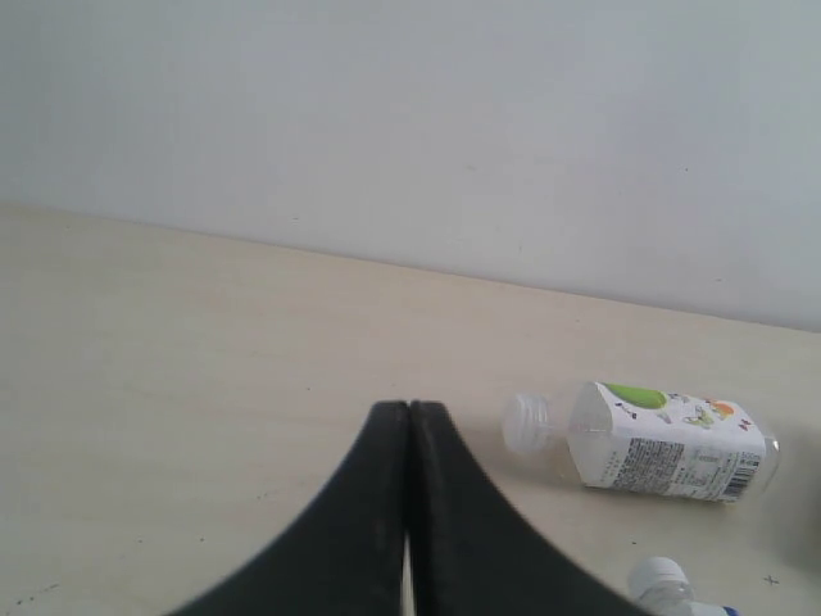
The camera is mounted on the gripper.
Teleop here, how wide is the green-and-white label so I can set the jaws in mm? 69
What's the distance from my viewpoint to the green-and-white label in mm? 415
